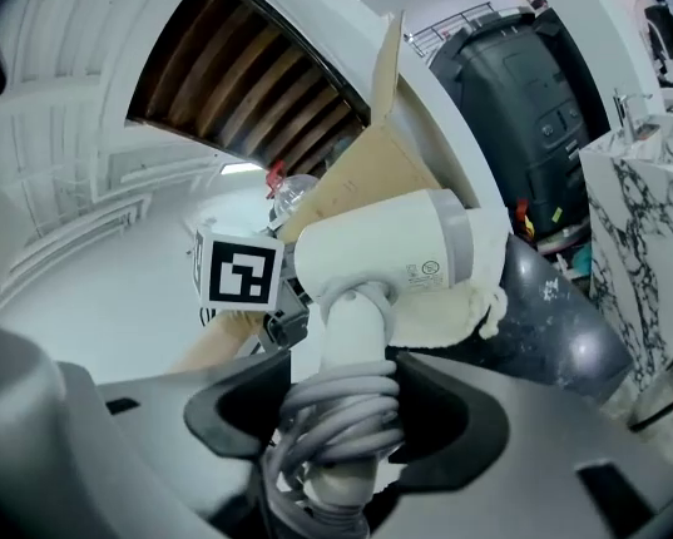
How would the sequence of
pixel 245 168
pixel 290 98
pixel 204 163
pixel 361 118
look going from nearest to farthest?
pixel 290 98 → pixel 361 118 → pixel 204 163 → pixel 245 168

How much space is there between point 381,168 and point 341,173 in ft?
0.33

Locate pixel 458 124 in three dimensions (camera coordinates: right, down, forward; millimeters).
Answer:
(409, -485, 467)

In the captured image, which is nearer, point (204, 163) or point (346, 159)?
point (346, 159)

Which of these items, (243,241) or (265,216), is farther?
(265,216)

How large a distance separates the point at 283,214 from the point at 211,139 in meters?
1.61

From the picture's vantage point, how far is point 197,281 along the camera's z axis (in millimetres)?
136

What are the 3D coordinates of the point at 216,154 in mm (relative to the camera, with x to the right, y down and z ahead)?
(-1794, -1668, 2258)

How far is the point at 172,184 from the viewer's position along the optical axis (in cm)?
218.8

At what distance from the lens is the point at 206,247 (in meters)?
0.12

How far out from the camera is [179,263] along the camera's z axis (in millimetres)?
2081

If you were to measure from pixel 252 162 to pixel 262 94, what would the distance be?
2.671 feet

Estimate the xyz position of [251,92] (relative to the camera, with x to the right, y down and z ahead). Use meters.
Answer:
(-0.783, -1.576, 1.221)

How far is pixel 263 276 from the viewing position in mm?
153

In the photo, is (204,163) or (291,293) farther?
(204,163)

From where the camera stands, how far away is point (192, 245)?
2.28 m

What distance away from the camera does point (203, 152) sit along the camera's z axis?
1.99 metres

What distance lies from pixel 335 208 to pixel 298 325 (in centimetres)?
39.4

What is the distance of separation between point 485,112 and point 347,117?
1.83 meters

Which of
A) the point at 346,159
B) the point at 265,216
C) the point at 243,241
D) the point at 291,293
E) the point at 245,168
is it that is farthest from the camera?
the point at 265,216

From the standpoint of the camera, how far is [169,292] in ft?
6.19

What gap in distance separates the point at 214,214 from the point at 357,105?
262.1 centimetres

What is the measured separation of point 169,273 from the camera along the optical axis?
6.396ft
